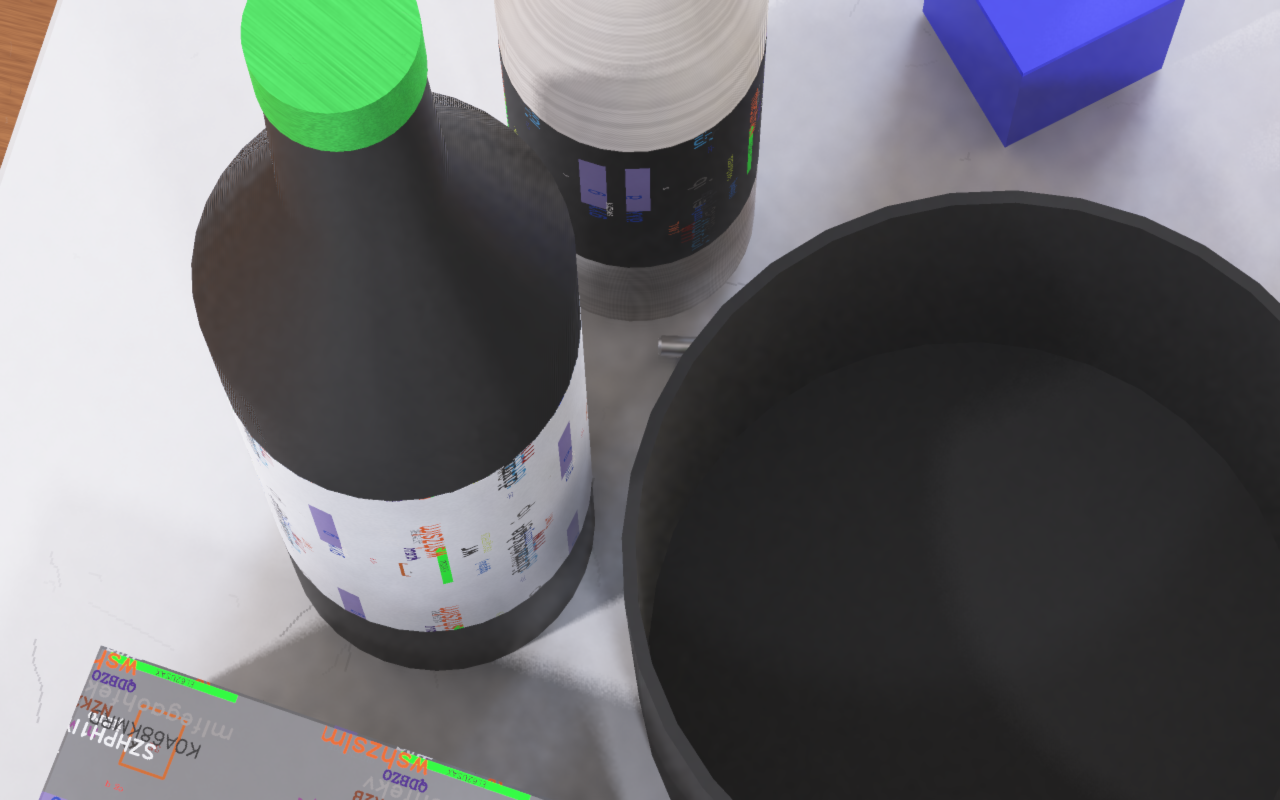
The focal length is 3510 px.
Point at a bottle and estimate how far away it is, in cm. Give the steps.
Pixel: (399, 341)
Edge pixels: (207, 345), (580, 318)
Apparent size = sqrt((580 - 207)**2 + (345 - 318)**2) = 374 px
True size ~ 7.4 cm
Distance = focal length * true size / apparent size = 3510 * 7.4 / 374 = 69.4 cm
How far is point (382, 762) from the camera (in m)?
0.778
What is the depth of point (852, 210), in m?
0.893
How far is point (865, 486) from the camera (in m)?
0.866
